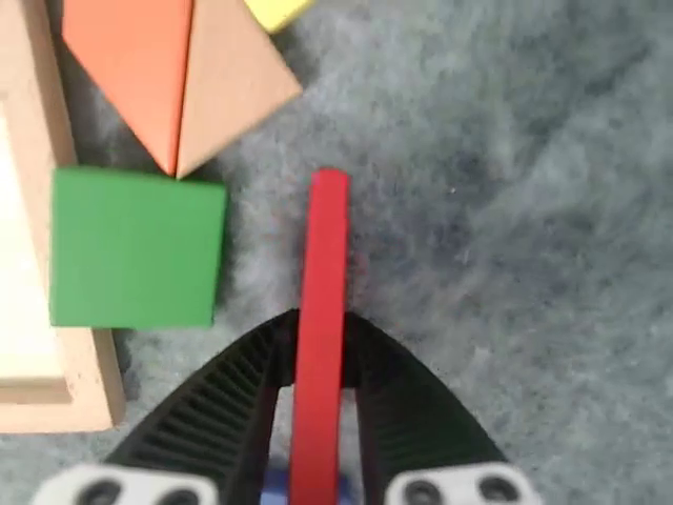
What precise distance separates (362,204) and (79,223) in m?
0.061

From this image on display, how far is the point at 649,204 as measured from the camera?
108 millimetres

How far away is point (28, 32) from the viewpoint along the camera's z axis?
0.097 meters

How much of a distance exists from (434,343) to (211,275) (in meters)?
0.059

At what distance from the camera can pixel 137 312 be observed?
4.27 inches

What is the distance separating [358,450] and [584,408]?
6.2 cm

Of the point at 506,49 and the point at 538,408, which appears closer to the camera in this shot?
the point at 506,49

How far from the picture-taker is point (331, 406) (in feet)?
0.313

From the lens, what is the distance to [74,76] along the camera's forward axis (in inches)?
4.25

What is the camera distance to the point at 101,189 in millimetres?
100

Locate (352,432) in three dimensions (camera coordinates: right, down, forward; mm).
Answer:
(6, 52, 134)

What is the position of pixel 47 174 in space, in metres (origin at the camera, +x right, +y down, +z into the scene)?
(-0.062, -0.016, 0.105)

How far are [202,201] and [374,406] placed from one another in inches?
2.24

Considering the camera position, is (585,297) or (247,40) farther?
(585,297)

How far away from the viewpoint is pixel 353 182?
11.0cm

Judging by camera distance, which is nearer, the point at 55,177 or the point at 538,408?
the point at 55,177

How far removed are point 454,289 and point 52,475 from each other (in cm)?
12.8

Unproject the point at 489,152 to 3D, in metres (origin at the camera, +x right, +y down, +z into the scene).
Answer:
(0.035, -0.021, 0.107)

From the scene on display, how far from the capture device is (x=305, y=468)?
9.1cm

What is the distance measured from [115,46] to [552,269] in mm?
108

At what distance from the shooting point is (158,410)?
87mm
